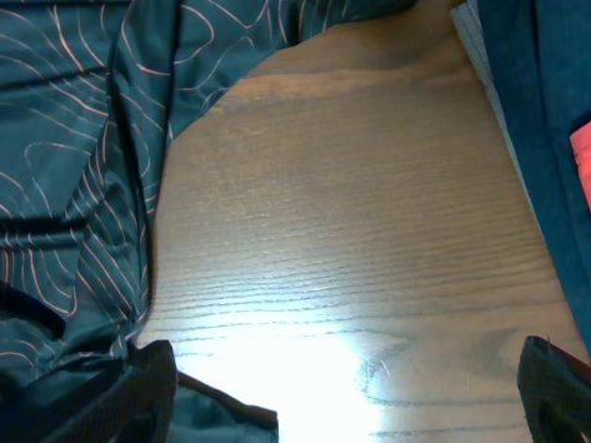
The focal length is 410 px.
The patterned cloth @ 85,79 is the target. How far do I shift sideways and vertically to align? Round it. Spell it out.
left by eighteen centimetres, up by five centimetres

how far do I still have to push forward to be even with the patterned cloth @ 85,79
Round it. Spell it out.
twenty-two centimetres

